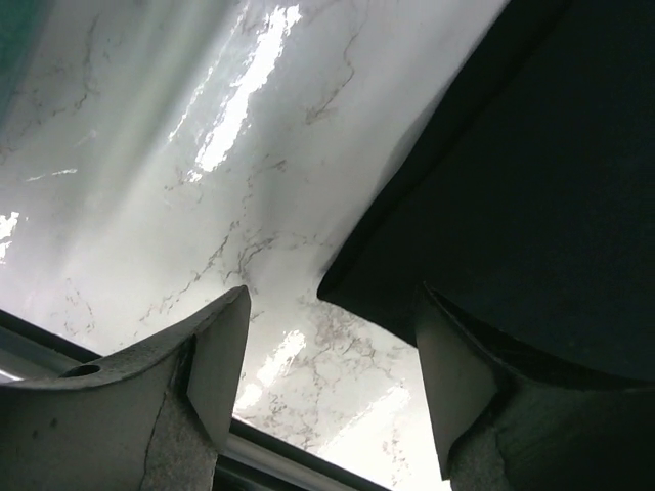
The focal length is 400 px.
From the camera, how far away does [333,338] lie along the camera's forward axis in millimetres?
167

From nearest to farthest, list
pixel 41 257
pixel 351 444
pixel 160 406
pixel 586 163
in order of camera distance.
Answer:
1. pixel 160 406
2. pixel 586 163
3. pixel 41 257
4. pixel 351 444

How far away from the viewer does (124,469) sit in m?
0.07

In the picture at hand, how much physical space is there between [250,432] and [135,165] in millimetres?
136

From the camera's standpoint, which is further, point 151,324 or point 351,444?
point 351,444

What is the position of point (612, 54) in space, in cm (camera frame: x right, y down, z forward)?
(8.1, -5.6, 11.5)

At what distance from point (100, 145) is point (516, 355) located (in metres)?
0.14

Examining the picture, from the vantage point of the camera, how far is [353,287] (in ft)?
0.51

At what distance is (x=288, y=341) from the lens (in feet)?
0.55

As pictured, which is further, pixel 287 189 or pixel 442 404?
pixel 287 189

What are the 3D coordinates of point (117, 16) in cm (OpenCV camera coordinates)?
(-6.3, -6.7, 11.5)

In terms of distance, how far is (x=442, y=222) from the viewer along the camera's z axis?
0.14 metres

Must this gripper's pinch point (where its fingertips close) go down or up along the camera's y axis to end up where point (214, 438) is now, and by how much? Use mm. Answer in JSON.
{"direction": "down", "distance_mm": 33}

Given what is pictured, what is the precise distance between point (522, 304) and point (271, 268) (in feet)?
0.32

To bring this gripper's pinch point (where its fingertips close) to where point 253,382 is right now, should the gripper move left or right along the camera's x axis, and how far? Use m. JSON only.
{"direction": "left", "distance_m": 0.034}

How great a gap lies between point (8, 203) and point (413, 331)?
0.16m

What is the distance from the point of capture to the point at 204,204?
141 millimetres

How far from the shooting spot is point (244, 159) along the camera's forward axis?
133 mm

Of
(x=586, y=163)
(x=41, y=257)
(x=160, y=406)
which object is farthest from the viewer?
(x=41, y=257)

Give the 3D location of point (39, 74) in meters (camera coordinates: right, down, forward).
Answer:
(-0.091, -0.054, 0.122)

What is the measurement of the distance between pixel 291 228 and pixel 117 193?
0.06 metres

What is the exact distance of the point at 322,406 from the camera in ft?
0.61

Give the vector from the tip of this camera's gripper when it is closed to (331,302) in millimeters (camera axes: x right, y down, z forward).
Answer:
(1, 3, 9)

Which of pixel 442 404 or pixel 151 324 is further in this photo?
pixel 151 324

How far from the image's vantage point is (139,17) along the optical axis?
0.377 feet

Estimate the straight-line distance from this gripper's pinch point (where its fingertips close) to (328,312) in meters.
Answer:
0.01
